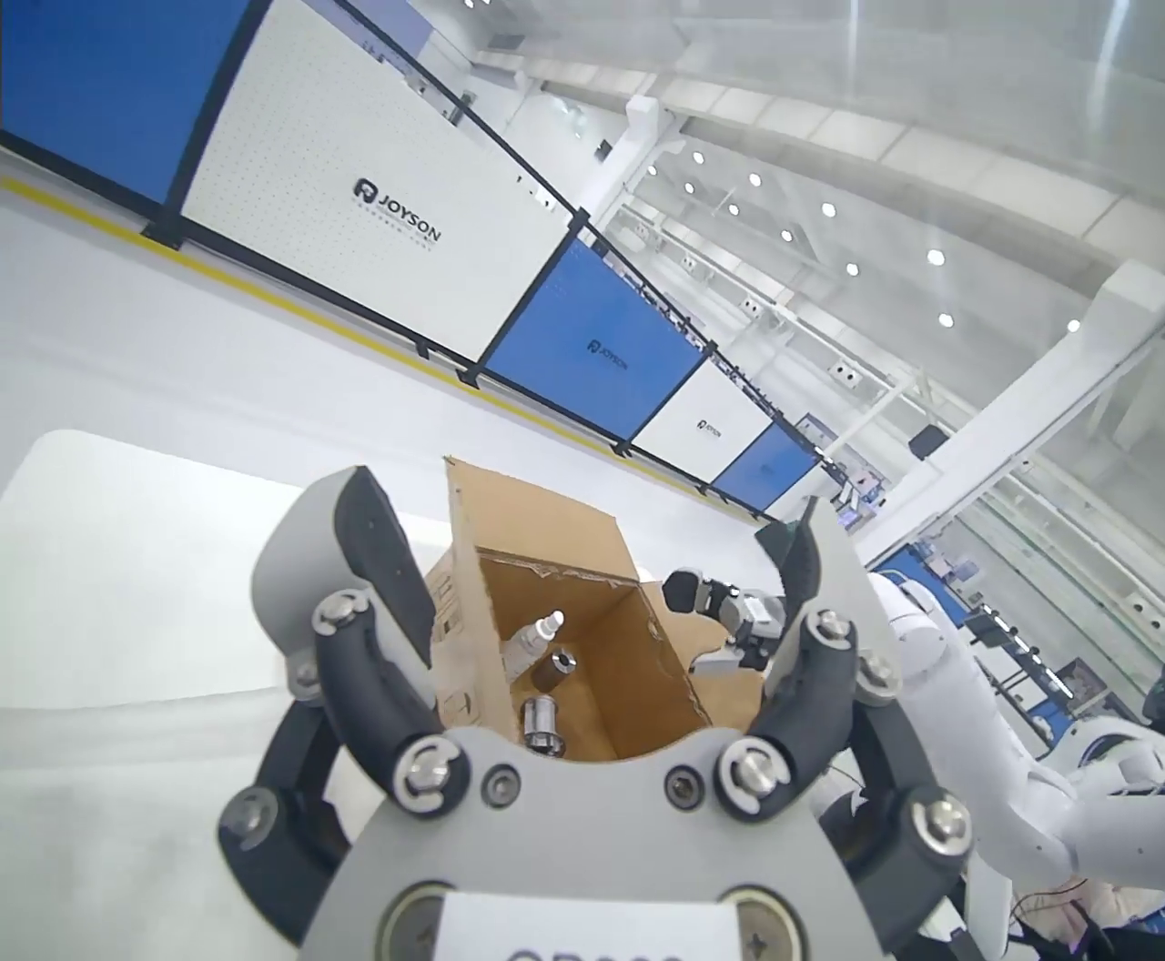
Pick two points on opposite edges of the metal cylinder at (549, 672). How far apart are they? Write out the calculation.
Physical size ≈ 6.1 cm
Edges: (534, 686), (570, 654)
Size in the image = sqrt((570 - 534)^2 + (686 - 654)^2) = 48 px
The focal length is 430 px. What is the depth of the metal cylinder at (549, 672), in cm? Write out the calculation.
Distance from the camera = focal length * physical size / size in the image = 430 * 6.1 / 48 = 54.6 cm
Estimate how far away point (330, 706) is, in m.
0.07
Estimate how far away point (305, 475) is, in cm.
138.7
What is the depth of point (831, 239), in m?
5.95
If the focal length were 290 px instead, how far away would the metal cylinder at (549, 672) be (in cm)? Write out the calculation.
Distance from the camera = focal length * physical size / size in the image = 290 * 6.1 / 48 = 36.9 cm
